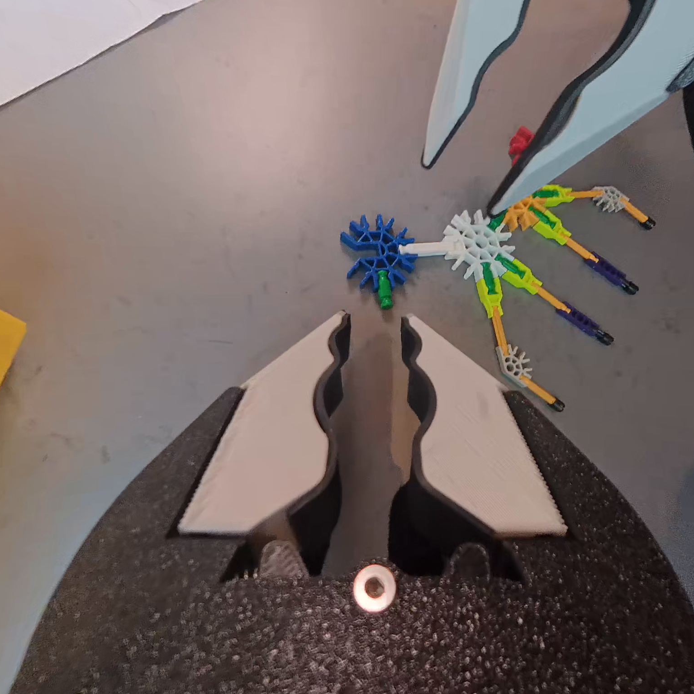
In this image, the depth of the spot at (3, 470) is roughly 14 centimetres.
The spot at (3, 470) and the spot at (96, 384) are 4 centimetres apart.
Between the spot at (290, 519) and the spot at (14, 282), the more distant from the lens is the spot at (14, 282).
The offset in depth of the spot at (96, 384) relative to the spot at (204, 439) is 7 centimetres.
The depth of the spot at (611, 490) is 6 centimetres.
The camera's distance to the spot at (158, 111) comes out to 18 centimetres.
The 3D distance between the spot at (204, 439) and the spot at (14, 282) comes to 13 centimetres.
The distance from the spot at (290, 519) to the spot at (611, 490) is 6 centimetres.
